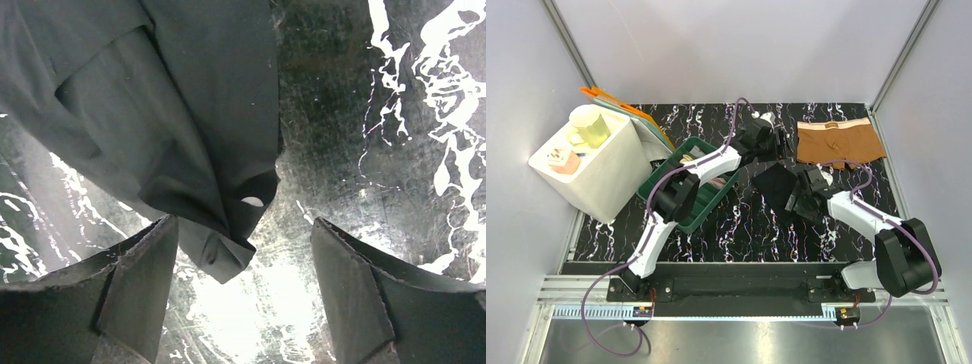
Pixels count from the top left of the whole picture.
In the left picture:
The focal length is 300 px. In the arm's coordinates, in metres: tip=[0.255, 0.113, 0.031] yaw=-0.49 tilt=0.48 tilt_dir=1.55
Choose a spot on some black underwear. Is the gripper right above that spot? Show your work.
Black underwear: pixel (175, 106)
Spot straight below the gripper: (251, 205)
Offset right in the picture ≈ -0.038 m
Offset up in the picture ≈ 0.054 m
Picture right, in the arm's axes = (cos(yaw), sin(yaw)) = (cos(-0.49), sin(-0.49)) = (0.882, -0.471)
Picture up, in the arm's axes = (-sin(yaw), cos(yaw)) = (0.471, 0.882)
Move = offset right * picture right + offset up * picture up = -0.038 * (0.882, -0.471) + 0.054 * (0.471, 0.882) = (-0.008, 0.066) m
New position = tip + move = (0.255, 0.113) + (-0.008, 0.066) = (0.247, 0.179) m
Length of the move = sqrt((-0.008)^2 + 0.066^2) = 0.066 m
Lined up (within 0.02 m)? 0.066 >= 0.02, so no
